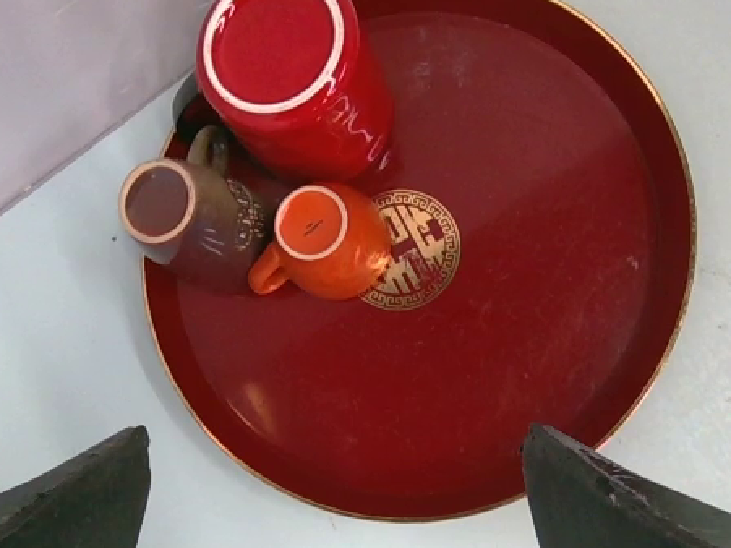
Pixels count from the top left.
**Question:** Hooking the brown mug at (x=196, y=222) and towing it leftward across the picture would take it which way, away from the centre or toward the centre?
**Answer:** away from the centre

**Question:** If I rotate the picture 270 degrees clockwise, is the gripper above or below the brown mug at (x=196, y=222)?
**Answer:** above

